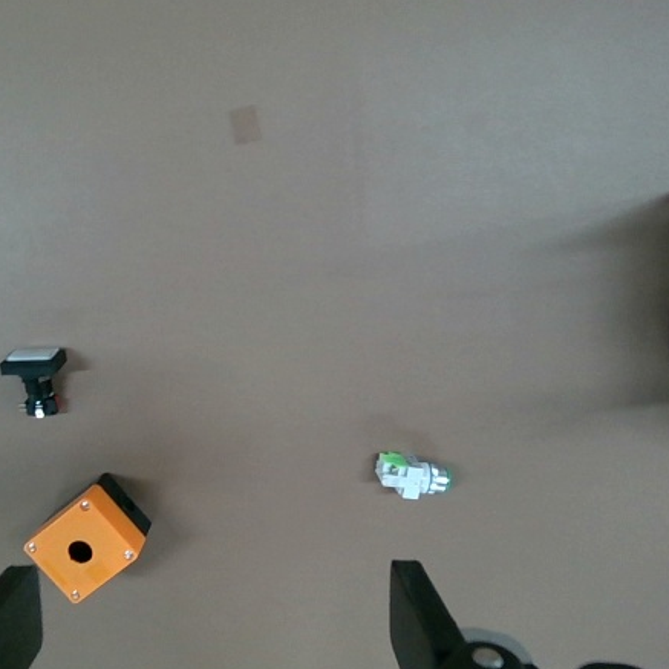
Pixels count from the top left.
Query: Say the depth of the orange box seen at (x=92, y=538).
Result: 51.1 centimeters
Query: Tell me if the orange box seen at (x=92, y=538) is wider than 20 centimeters. Reply YES or NO.
Result: NO
